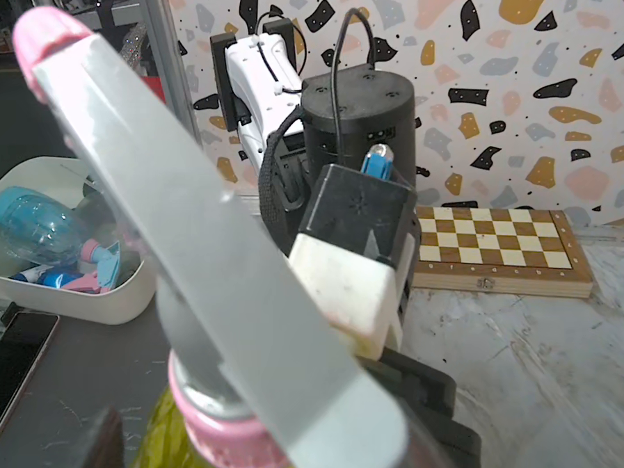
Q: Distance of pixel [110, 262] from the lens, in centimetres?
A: 62.4cm
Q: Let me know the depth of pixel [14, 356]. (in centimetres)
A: 60.8cm
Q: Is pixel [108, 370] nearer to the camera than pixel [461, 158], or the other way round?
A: pixel [108, 370]
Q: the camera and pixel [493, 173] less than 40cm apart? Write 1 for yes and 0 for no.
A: 0
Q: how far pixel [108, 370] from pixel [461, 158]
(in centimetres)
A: 57.5cm
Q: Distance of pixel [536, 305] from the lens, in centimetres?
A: 64.7cm
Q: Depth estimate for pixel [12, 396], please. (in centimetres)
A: 57.2cm
